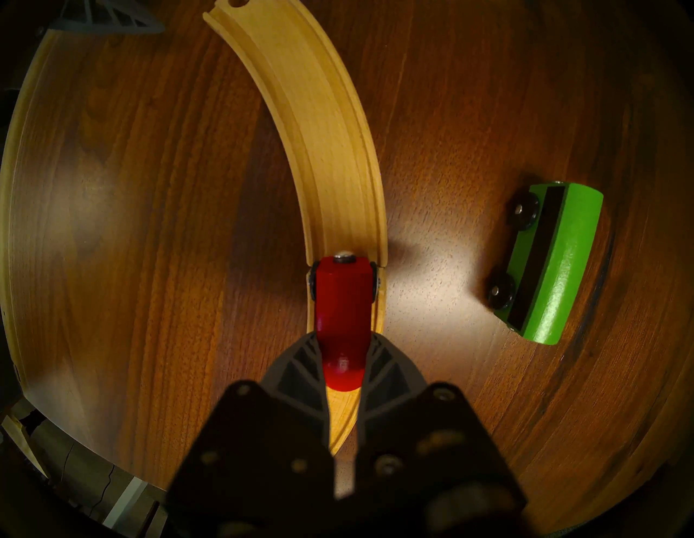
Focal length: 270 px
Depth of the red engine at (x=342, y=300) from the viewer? around 10.2 cm
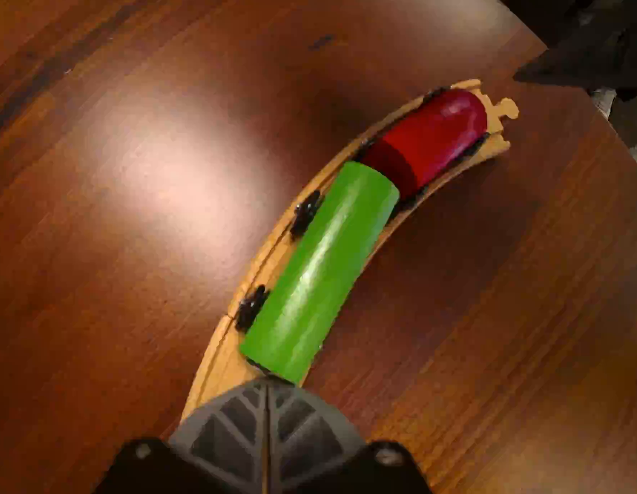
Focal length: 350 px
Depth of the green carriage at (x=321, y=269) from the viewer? around 10.9 cm
